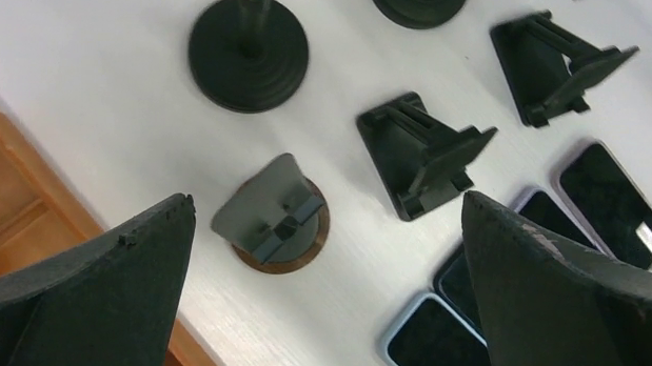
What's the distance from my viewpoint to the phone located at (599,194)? Roughly 477 millimetres.
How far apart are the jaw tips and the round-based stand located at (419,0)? Looks like 356 millimetres.
